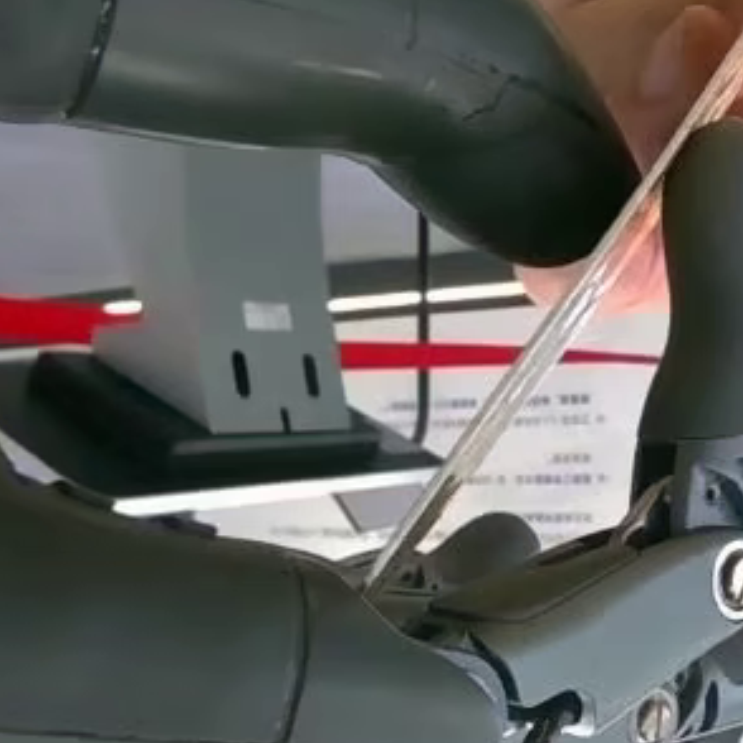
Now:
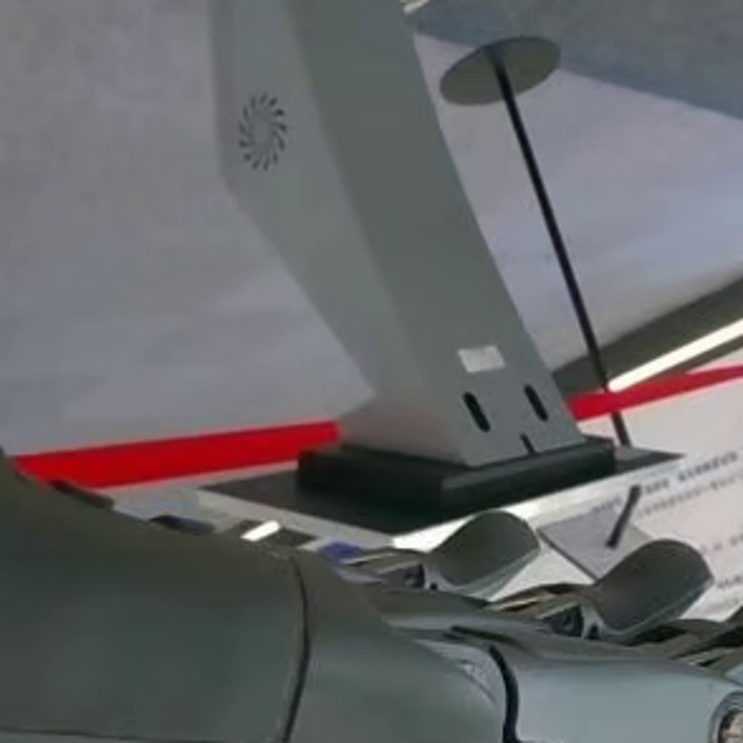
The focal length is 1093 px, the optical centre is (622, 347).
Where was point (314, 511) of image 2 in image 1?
[29, 440]
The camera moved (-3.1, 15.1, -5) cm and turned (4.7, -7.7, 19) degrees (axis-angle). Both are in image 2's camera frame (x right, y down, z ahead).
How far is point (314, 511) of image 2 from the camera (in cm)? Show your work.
Same point in image 1: (29, 440)
Lens distortion: small
Without the rotation = (29, 440) rotated by (-4.7, 7.7, -19) degrees = (270, 679)
Disparity in y = 679 − 511 = 168 px
Pixels from centre = 679 − 347 = 332 px
Depth = (focal length × move down − pixels from centre × move ahead) ÷ disparity = (1093 × 15.1 − 332 × (-5)) ÷ 168 = (16504.3 − (-1660)) ÷ 168 = 18164.3 ÷ 168 = 108.1 cm
